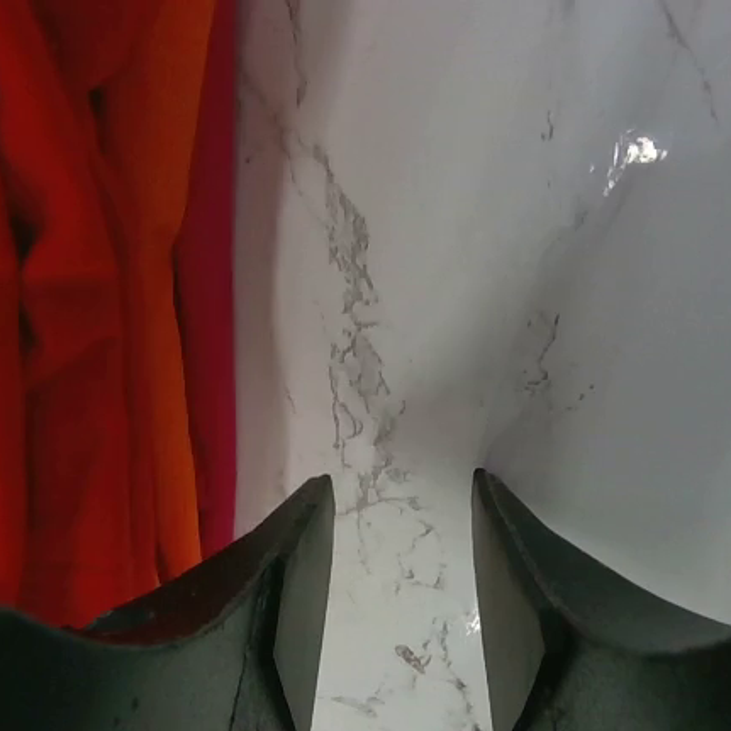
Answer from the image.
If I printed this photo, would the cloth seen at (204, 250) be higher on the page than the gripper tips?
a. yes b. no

a

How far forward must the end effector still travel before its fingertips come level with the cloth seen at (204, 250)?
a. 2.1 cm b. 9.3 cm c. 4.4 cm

c

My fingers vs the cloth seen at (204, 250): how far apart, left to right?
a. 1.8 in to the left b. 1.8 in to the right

a

